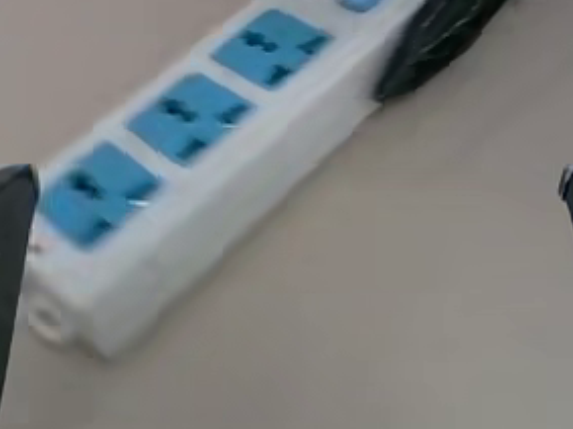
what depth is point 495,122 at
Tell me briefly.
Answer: Estimated at 30 centimeters.
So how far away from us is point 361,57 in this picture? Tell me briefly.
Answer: Estimated at 27 centimeters.
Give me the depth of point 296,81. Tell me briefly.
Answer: Somewhere near 27 centimeters.
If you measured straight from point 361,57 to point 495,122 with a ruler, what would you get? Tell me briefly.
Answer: Around 6 centimeters, point to point.
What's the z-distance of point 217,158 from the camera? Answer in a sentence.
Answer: Its depth is about 25 centimeters.
